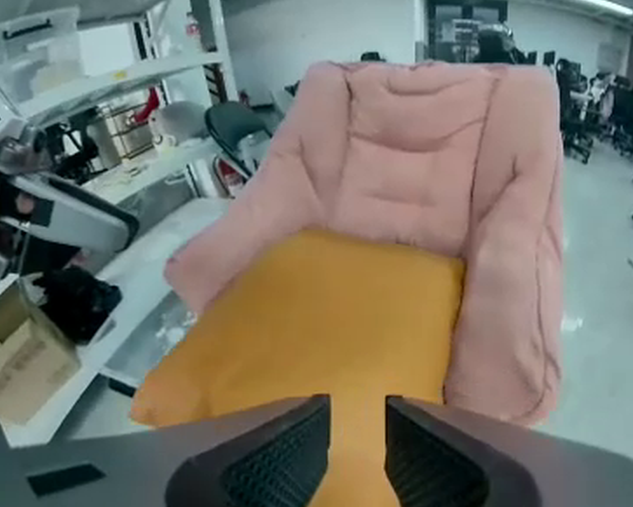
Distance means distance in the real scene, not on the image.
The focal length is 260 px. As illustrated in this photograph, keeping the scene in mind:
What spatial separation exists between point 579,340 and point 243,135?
1.729 meters

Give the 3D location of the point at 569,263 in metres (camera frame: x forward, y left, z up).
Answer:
(1.062, -1.383, -0.043)

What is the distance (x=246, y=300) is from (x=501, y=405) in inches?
13.55

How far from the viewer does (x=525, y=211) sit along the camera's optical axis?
34.5cm

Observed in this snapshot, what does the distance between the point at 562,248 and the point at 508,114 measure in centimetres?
32.2

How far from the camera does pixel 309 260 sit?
439 mm

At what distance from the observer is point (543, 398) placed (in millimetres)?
169

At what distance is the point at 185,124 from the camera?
1.258m

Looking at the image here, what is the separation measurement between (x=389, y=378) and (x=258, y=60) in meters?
5.566

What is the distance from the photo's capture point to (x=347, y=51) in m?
3.734

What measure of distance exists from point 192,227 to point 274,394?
1.490 metres

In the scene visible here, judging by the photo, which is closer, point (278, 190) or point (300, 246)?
point (300, 246)

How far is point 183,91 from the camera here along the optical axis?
4.735 feet

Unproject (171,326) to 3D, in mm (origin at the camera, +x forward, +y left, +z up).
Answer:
(1127, 668, -326)

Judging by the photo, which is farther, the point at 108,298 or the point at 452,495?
the point at 108,298

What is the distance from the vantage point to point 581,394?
1.911 feet

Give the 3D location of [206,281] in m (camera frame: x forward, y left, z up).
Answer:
(0.450, 0.193, -0.047)

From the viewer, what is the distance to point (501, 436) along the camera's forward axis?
5.8 centimetres

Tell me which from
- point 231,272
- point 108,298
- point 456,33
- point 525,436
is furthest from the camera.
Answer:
point 456,33

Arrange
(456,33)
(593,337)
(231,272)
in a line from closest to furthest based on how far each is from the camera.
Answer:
(231,272) < (593,337) < (456,33)

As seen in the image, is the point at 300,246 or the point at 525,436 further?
the point at 300,246

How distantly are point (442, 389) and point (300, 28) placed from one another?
207.15 inches

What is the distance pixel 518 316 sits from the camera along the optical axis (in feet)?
0.764
